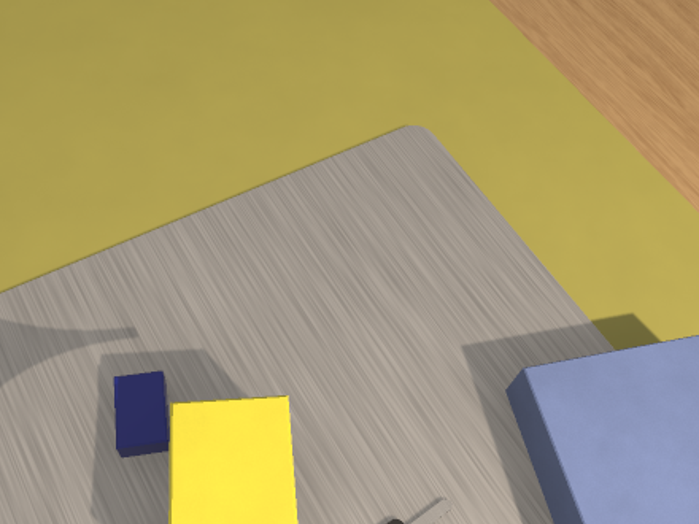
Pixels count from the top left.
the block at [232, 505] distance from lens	299 millimetres
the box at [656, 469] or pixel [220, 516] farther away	the box at [656, 469]
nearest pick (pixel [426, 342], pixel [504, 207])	pixel [426, 342]
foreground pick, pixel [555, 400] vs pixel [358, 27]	pixel [555, 400]
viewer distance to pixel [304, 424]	384 millimetres
